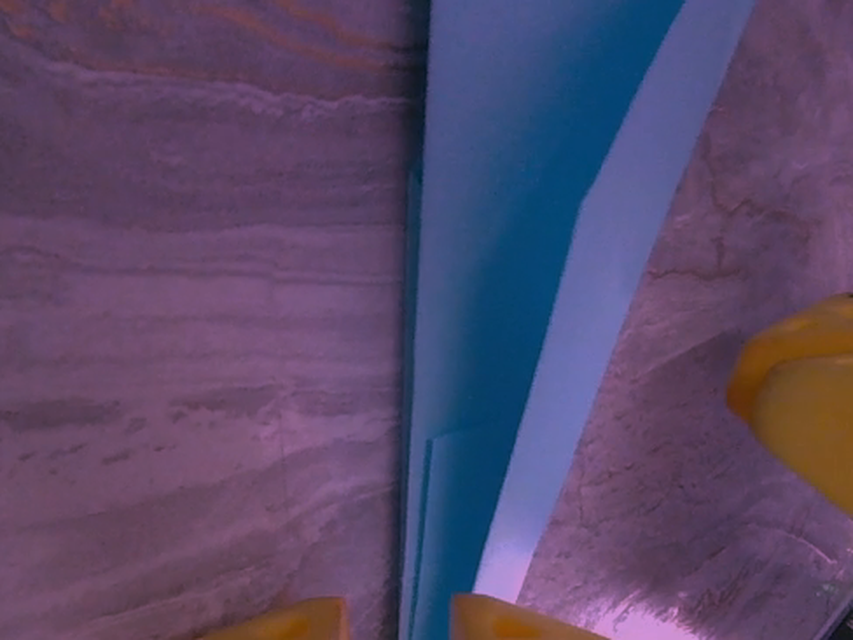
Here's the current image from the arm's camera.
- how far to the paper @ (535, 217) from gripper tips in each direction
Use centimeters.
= right 2.2, up 4.7, forward 4.1
